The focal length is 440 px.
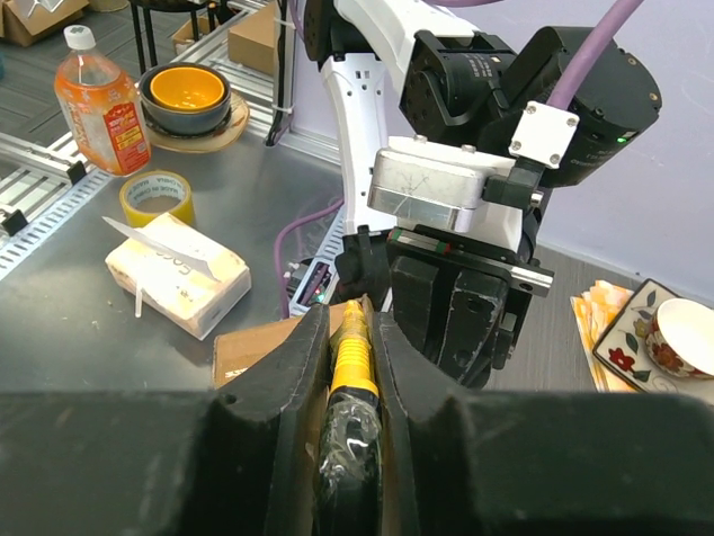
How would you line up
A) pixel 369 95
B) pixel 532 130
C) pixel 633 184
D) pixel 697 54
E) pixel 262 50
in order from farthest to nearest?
pixel 262 50 → pixel 633 184 → pixel 697 54 → pixel 369 95 → pixel 532 130

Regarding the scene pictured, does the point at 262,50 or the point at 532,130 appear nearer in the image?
the point at 532,130

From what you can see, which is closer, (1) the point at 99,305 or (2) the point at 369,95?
(2) the point at 369,95

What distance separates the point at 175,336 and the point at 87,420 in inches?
21.53

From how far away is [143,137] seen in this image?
65.3 centimetres

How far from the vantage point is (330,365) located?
113 mm

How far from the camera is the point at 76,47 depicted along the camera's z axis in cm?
54.5

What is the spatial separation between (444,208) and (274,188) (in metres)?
0.592

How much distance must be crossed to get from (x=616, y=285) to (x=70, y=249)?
2.682 feet

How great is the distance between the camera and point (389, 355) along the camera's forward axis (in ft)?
0.324

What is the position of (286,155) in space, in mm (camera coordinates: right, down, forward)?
(-123, -196, 773)

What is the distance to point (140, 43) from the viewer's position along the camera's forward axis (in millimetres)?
1732

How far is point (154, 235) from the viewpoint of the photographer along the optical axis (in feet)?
1.744

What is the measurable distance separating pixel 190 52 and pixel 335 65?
24.75 inches

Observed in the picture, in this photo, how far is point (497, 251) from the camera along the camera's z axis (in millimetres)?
203

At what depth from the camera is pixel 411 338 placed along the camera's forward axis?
229 mm

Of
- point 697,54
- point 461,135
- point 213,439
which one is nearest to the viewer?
point 213,439

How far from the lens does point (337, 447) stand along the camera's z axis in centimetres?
7.3

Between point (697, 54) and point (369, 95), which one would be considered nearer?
point (369, 95)

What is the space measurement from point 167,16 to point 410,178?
9.891 feet

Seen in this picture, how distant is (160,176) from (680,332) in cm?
74.1

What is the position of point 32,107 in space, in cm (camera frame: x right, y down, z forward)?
(-152.0, -75.1, 204.2)

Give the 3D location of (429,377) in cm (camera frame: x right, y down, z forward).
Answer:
(1.4, 2.1, 8.6)
